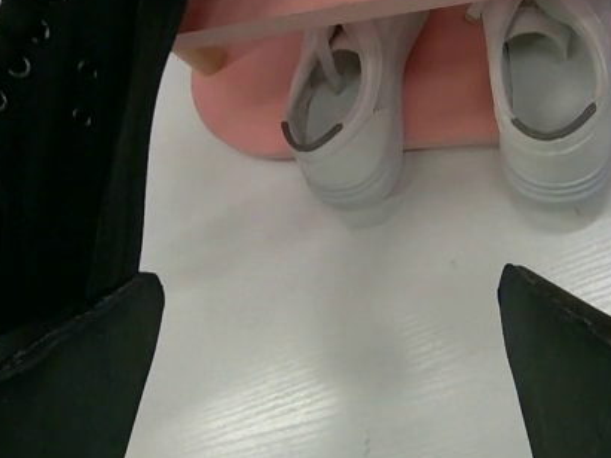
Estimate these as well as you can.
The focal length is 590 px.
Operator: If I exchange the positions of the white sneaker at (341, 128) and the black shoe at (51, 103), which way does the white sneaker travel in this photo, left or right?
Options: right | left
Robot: left
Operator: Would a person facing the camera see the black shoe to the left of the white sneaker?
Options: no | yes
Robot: no
